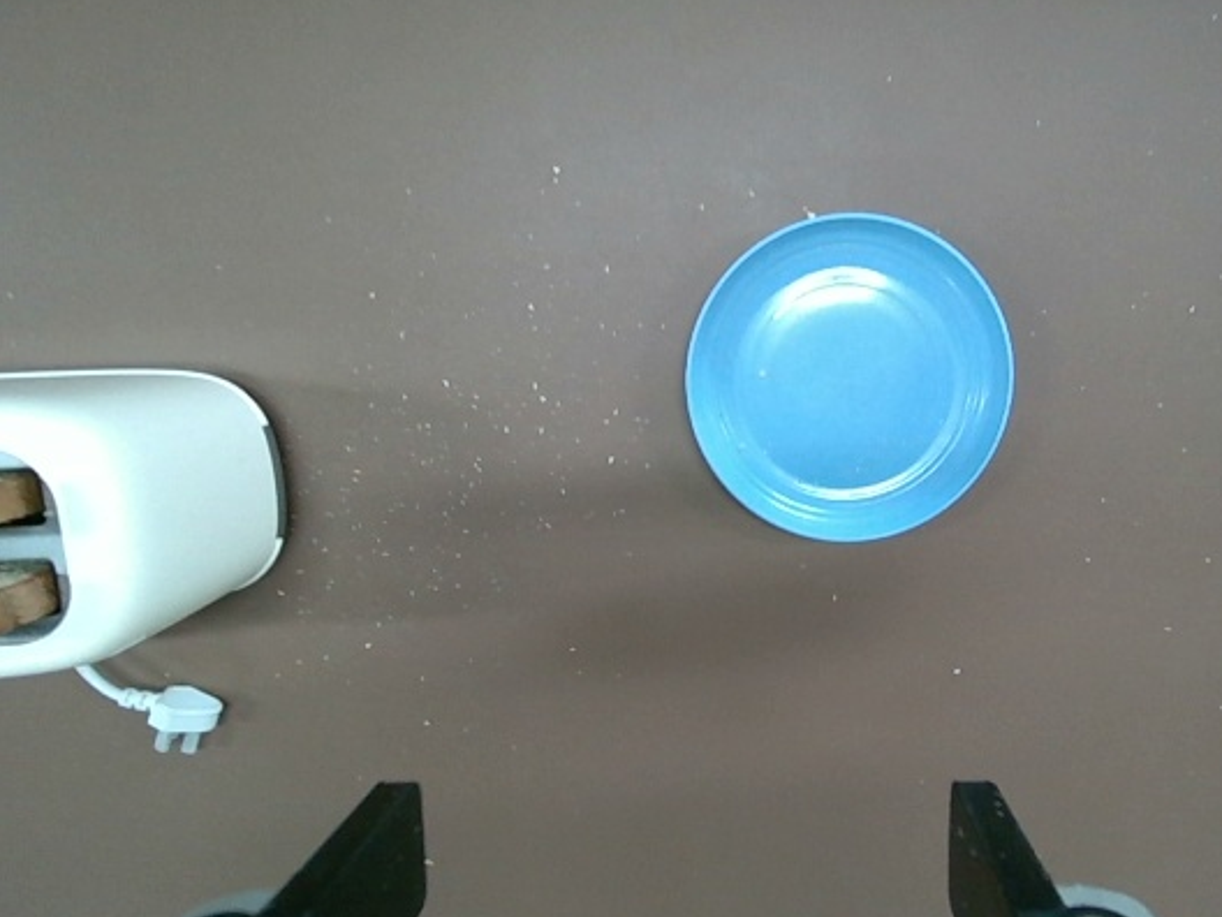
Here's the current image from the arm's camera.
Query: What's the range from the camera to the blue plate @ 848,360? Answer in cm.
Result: It's roughly 55.8 cm from the lens.
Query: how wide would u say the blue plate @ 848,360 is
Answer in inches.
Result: Looks like 7.7 in.
